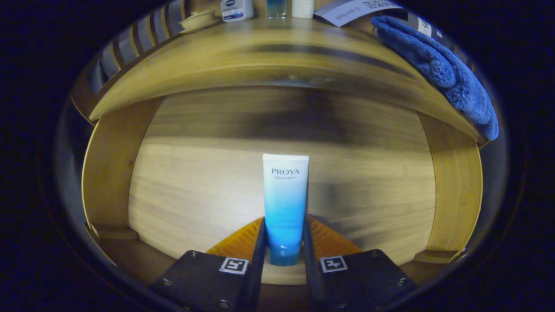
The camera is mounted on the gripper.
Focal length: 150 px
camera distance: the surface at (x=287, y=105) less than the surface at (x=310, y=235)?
no

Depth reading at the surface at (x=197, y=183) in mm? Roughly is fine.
About 160 mm from the camera.

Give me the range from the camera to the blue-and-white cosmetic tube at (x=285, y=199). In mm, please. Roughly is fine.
Looks like 114 mm.

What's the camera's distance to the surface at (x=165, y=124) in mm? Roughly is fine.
It's 197 mm away.

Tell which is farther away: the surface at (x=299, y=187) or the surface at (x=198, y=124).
It's the surface at (x=198, y=124).

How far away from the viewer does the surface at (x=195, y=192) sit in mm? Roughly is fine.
It's about 155 mm away.

